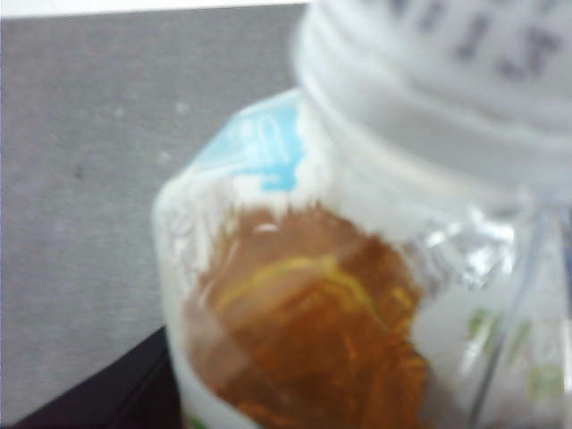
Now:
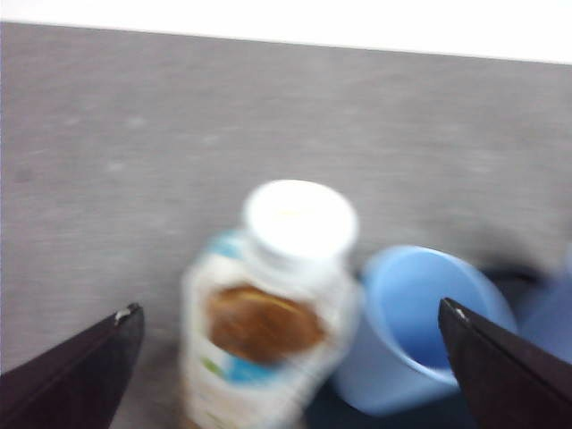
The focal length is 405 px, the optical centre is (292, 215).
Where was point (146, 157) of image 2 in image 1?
[193, 143]
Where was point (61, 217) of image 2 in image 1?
[116, 212]
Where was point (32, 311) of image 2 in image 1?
[95, 308]
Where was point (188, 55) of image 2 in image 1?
[229, 29]
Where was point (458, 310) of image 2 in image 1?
on the gripper
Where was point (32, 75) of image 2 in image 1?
[79, 67]
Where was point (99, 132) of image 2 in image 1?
[146, 121]
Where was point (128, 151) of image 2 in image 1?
[175, 138]
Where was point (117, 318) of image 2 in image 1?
on the gripper
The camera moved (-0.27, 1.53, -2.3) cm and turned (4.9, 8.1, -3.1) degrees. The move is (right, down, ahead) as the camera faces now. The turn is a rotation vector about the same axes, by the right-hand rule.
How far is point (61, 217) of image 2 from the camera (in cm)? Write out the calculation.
Same point in image 1: (116, 212)
Lens distortion: small
Corrected for the turn = (116, 212) rotated by (-4.9, -8.1, 3.1) degrees = (42, 236)
Parallax in x = 42 − 61 = -19 px
Pixels from centre = 42 − 292 = -250 px
Depth = (focal length × move right − pixels from centre × move ahead) ÷ parallax = (405 × (-0.27) − (-250) × (-2.3)) ÷ (-19) = (-109.35 − 575) ÷ (-19) = -684.35 ÷ (-19) = 36.0 cm
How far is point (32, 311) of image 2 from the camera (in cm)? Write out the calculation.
Same point in image 1: (95, 308)
Lens distortion: small
Corrected for the turn = (95, 308) rotated by (-4.9, -8.1, 3.1) degrees = (6, 341)
Parallax in y = 341 − 311 = 30 px
Pixels from centre = 341 − 215 = 126 px
Depth = (focal length × move down − pixels from centre × move ahead) ÷ parallax = (405 × 1.53 − 126 × (-2.3)) ÷ 30 = (619.65 − (-289.8)) ÷ 30 = 909.45 ÷ 30 = 30.3 cm
